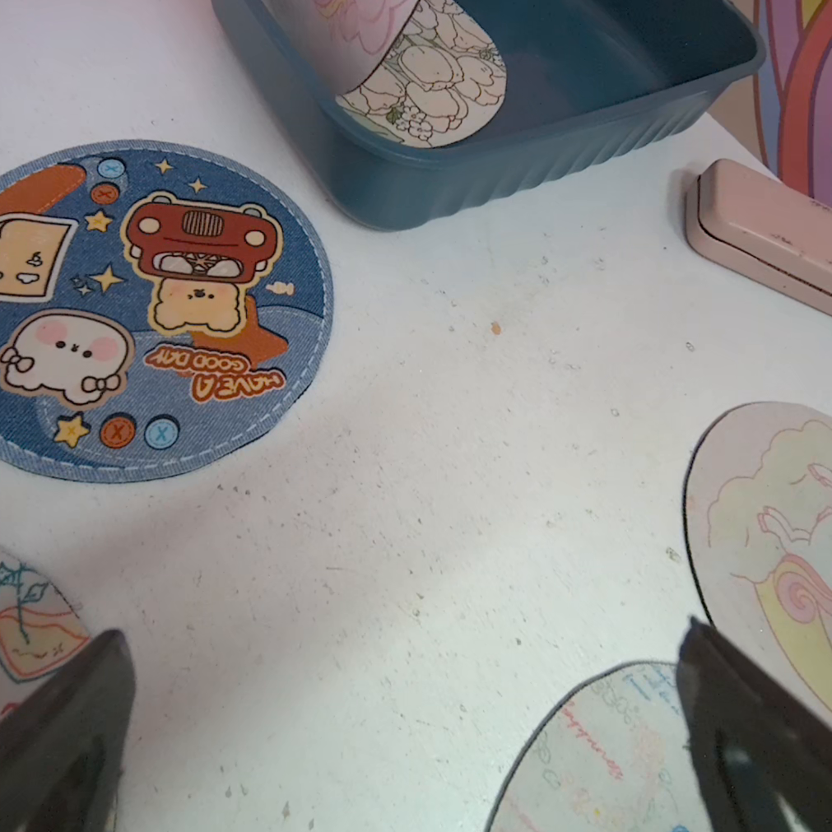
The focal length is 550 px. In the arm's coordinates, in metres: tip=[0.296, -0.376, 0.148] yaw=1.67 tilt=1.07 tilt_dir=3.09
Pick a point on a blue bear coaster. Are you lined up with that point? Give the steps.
Blue bear coaster: at (118, 313)
Spot straight below the gripper: (300, 702)
Offset right in the image ~ -0.097 m
Offset up in the image ~ 0.144 m
Image right, in the arm's axes = (cos(yaw), sin(yaw)) = (cos(1.67), sin(1.67)) = (-0.099, 0.995)
Image up, in the arm's axes = (-sin(yaw), cos(yaw)) = (-0.995, -0.099)
Move = offset right * image right + offset up * image up = -0.097 * (-0.099, 0.995) + 0.144 * (-0.995, -0.099) = (-0.134, -0.111) m
New position = tip + move = (0.296, -0.376) + (-0.134, -0.111) = (0.162, -0.487) m
Length of the move = sqrt((-0.134)**2 + (-0.111)**2) = 0.174 m
Lined up (within 0.02 m)? 0.174 >= 0.02, so no
